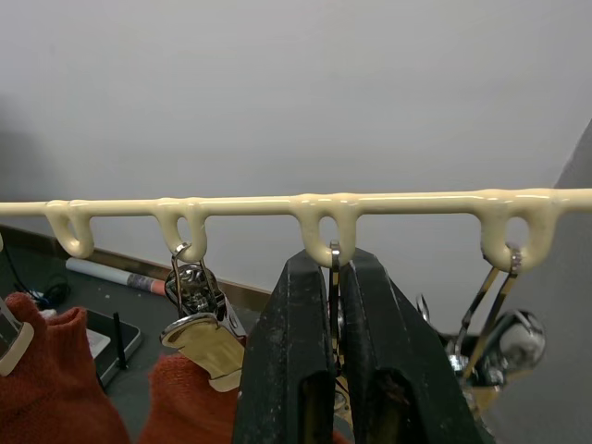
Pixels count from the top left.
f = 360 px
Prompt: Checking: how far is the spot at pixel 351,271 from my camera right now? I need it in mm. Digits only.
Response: 81

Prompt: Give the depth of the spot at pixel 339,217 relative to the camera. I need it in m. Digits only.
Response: 0.083

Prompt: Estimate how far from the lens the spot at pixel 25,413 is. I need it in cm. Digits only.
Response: 15.3

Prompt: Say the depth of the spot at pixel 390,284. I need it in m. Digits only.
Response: 0.077

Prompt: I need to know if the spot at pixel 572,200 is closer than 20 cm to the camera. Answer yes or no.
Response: Yes.

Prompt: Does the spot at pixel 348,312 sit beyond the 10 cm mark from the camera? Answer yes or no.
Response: No.

